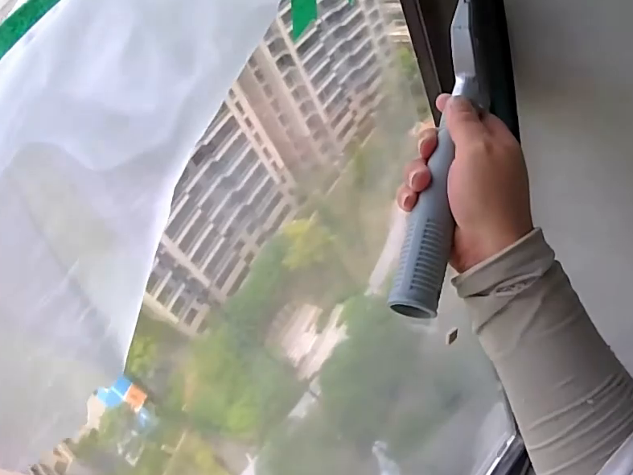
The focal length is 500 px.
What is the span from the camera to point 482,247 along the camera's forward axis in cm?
26.5

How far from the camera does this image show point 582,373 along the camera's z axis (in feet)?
0.786

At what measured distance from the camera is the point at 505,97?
389 mm

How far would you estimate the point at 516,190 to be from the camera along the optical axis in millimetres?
270
